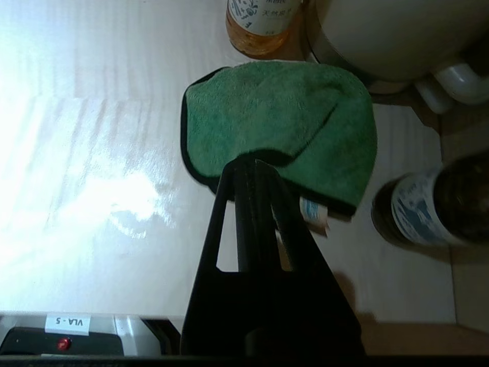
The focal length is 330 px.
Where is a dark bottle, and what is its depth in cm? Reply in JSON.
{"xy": [459, 204], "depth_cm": 20.5}
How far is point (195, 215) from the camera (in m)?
0.307
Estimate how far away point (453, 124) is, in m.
0.314
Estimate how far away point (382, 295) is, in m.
0.306
